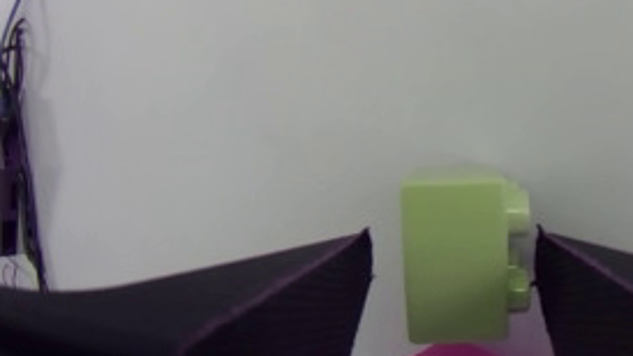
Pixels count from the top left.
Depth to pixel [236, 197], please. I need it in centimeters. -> Approximately 20.0 cm.
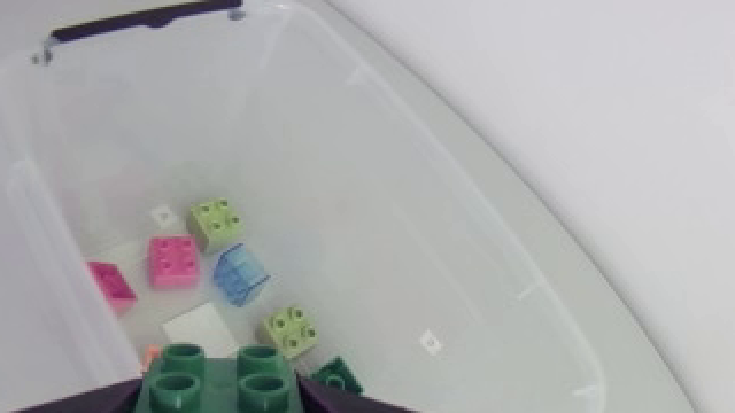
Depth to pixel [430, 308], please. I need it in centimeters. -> Approximately 28.4 cm.
